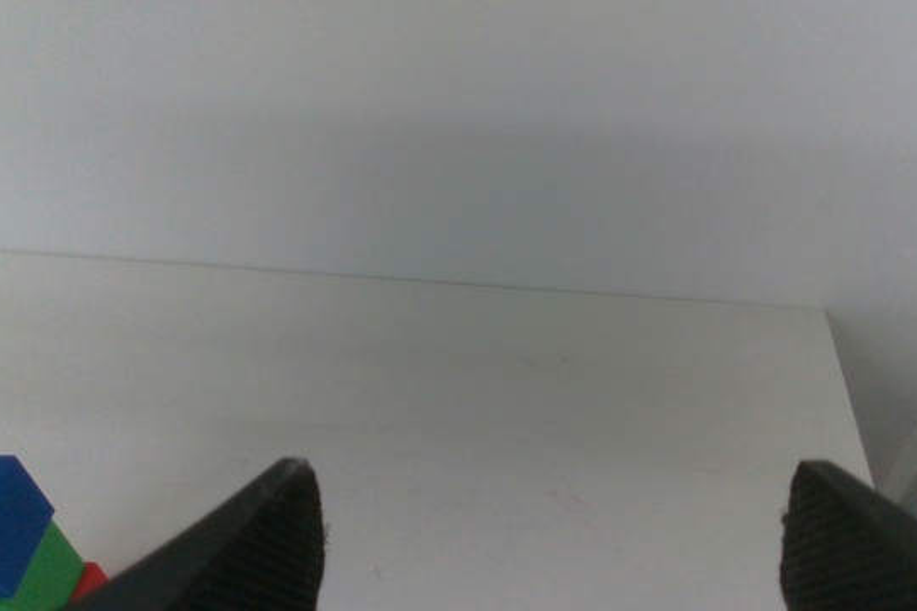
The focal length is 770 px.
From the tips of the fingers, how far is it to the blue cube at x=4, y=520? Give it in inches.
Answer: Roughly 15.1 inches
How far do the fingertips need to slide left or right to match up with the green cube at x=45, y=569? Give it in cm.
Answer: Left: 26.5 centimetres
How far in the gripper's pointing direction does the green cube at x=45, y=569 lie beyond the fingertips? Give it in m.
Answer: Roughly 0.244 metres
